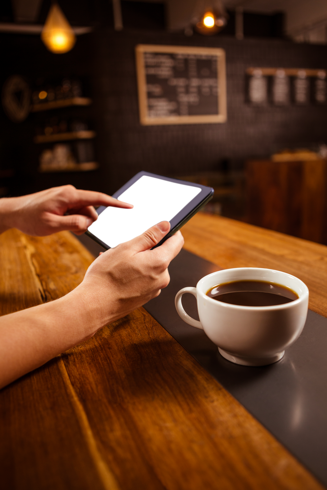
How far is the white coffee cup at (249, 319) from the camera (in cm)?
38.3
